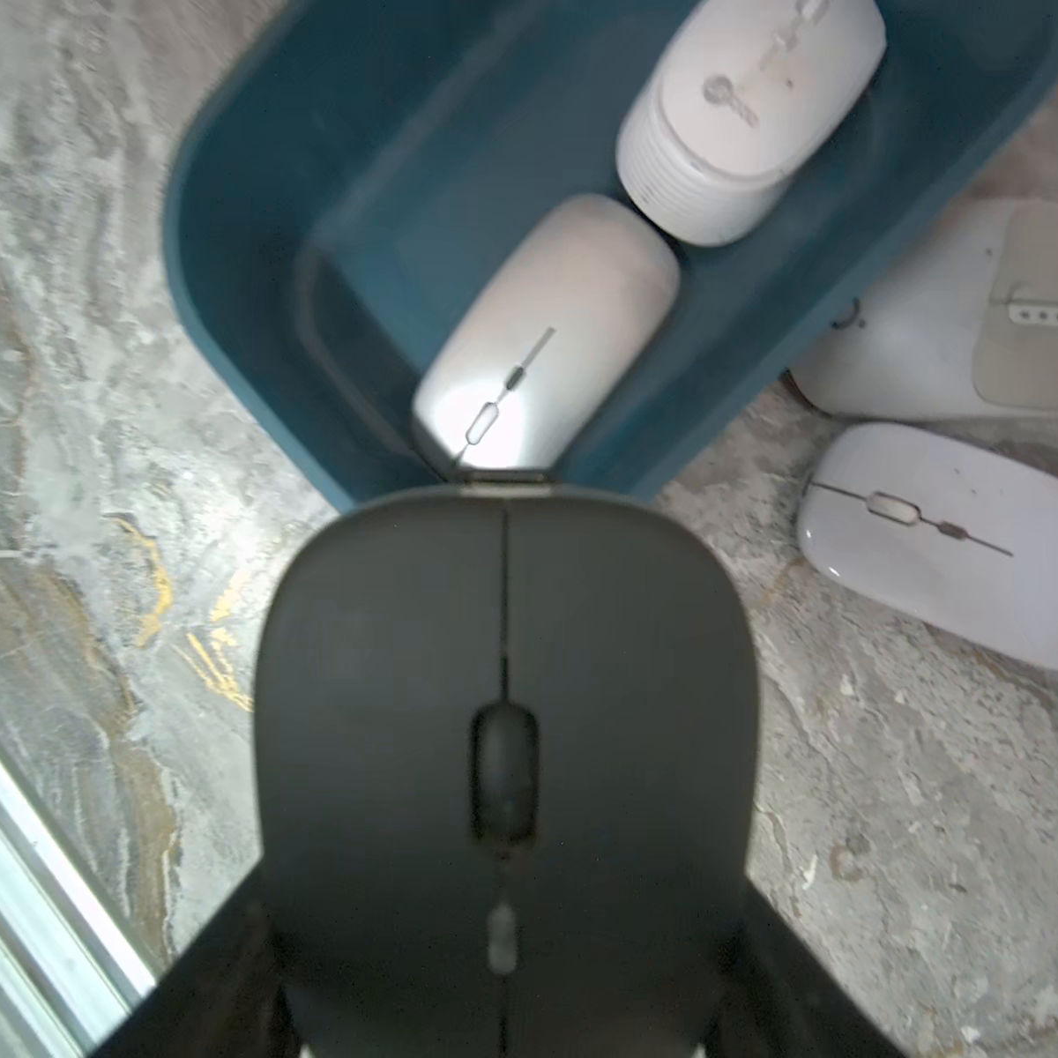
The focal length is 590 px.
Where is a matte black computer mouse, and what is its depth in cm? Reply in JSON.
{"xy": [508, 681], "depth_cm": 6.3}
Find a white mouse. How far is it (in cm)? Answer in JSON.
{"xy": [954, 534], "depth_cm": 19.7}
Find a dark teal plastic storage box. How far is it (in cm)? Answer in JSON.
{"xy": [402, 126], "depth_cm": 22.5}
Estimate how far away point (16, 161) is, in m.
0.25
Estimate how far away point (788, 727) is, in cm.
22.7
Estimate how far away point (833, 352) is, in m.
0.20
